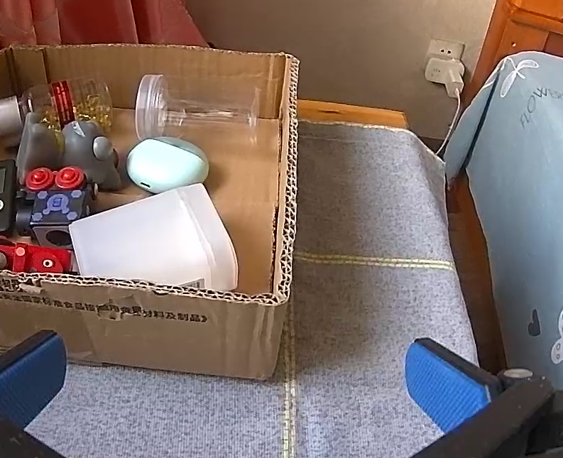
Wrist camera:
**Tell me the distance from the camera to point (419, 67). I need it in centimetres.**
118.7

**Tell me the distance from the camera to point (522, 104). I need it in centimetres.**
85.7

**Tell me the distance from the camera to point (343, 276). I need it in centimetres.**
35.5

**Tell me the distance from the camera to point (404, 448). I need it in centimetres.**
27.3

